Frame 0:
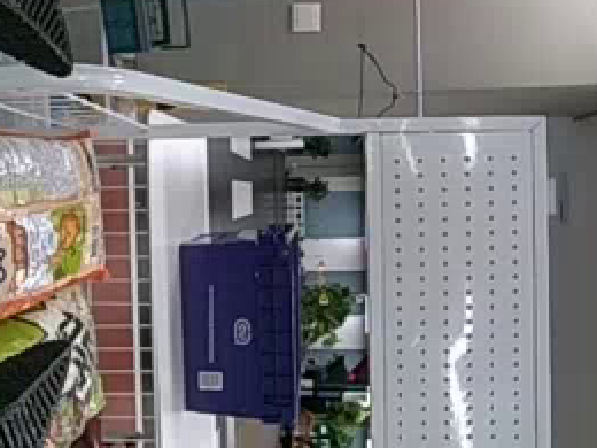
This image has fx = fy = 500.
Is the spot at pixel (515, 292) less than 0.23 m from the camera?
no
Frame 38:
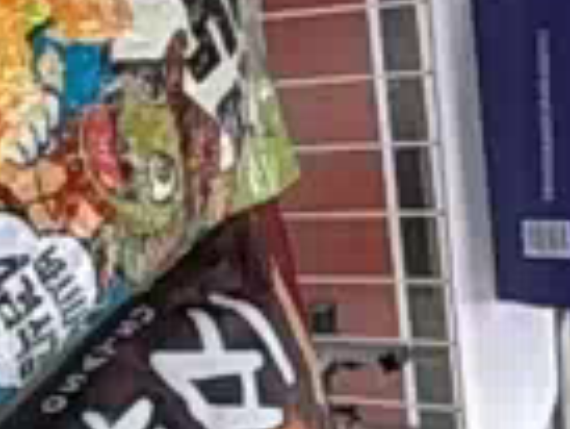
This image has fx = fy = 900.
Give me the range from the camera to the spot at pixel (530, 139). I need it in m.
1.16 m
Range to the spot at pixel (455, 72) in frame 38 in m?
1.11 m
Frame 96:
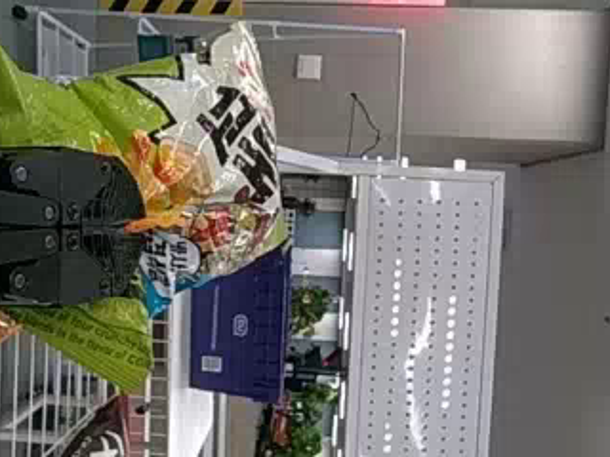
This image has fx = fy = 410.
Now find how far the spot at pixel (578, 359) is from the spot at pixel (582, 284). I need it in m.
0.39 m
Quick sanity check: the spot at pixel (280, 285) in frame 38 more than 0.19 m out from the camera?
yes
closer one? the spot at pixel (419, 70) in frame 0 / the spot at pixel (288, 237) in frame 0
the spot at pixel (288, 237) in frame 0
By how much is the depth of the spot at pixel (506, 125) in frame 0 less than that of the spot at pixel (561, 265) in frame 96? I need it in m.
1.89 m
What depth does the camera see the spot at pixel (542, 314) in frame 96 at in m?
2.60 m
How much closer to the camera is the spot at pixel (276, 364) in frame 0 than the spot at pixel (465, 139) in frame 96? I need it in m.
0.79 m
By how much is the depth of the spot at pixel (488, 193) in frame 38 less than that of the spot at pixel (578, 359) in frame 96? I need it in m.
1.03 m
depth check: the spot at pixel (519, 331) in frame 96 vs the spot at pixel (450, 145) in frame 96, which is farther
the spot at pixel (519, 331) in frame 96
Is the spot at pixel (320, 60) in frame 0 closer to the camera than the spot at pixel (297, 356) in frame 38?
no
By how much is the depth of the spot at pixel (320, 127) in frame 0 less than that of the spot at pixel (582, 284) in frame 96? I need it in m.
1.74 m
